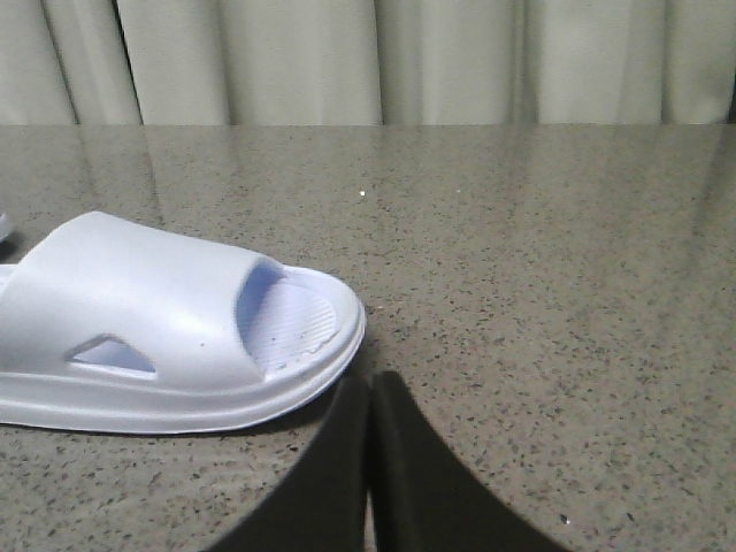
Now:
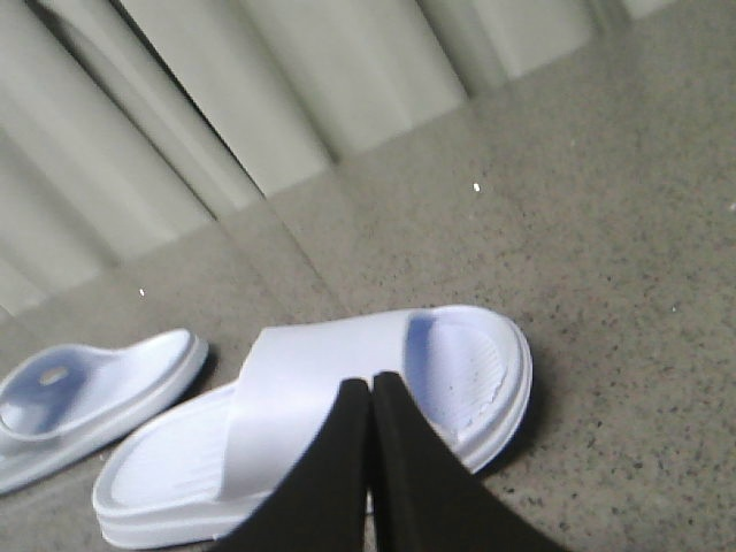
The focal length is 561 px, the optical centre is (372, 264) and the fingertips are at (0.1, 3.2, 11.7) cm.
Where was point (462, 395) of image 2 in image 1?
[283, 347]
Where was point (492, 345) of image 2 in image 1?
[331, 311]
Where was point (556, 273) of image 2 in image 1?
[407, 283]
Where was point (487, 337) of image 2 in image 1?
[329, 303]
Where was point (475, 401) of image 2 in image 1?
[294, 354]
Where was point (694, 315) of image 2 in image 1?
[512, 352]
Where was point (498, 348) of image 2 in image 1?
[336, 314]
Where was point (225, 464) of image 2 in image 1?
out of view
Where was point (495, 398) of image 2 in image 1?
[317, 350]
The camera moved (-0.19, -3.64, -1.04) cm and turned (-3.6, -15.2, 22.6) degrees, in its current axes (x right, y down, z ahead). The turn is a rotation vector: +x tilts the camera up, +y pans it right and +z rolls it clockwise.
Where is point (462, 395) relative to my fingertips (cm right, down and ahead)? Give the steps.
In image 1: (283, 347)
Lens distortion: small
Corrected for the turn = (283, 347) rotated by (3.6, 15.2, -22.6) degrees = (461, 311)
Disparity in y = 311 − 395 = -84 px
Pixels from centre = 311 − 264 = 47 px
Depth = (focal length × move down − pixels from centre × move ahead) ÷ disparity = (561 × (-3.64) − 47 × (-1.04)) ÷ (-84) = (-2042.04 − (-48.88)) ÷ (-84) = -1993.16 ÷ (-84) = 23.7 cm
Right of the camera = (x − centre x) × depth ÷ focal length = (462 − 372) × 23.7 ÷ 561 = 3.8 cm
Down from the camera = (y − centre y) × depth ÷ focal length = (395 − 264) × 23.7 ÷ 561 = 5.5 cm
From the fingertips = (right, down, depth) − fingertips = (3.8, 5.5, 23.7) − (0.1, 3.2, 11.7) = (3.7, 2.3, 12.0) cm
Is that point where the fingertips would close? no
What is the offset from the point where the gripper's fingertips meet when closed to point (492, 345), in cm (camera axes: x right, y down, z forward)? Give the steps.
In image 1: (331, 311)
Lens distortion: small
Corrected for the turn = (331, 311) rotated by (3.6, 15.2, -22.6) degrees = (492, 260)
Disparity in y = 260 − 345 = -85 px
Pixels from centre = 260 − 264 = -4 px
Depth = (focal length × move down − pixels from centre × move ahead) ÷ disparity = (561 × (-3.64) − (-4) × (-1.04)) ÷ (-85) = (-2042.04 − 4.16) ÷ (-85) = -2046.2 ÷ (-85) = 24.1 cm
Right of the camera = (x − centre x) × depth ÷ focal length = (492 − 372) × 24.1 ÷ 561 = 5.2 cm
Down from the camera = (y − centre y) × depth ÷ focal length = (345 − 264) × 24.1 ÷ 561 = 3.5 cm
From the fingertips = (right, down, depth) − fingertips = (5.2, 3.5, 24.1) − (0.1, 3.2, 11.7) = (5.1, 0.3, 12.4) cm
Is that point where the fingertips would close? no
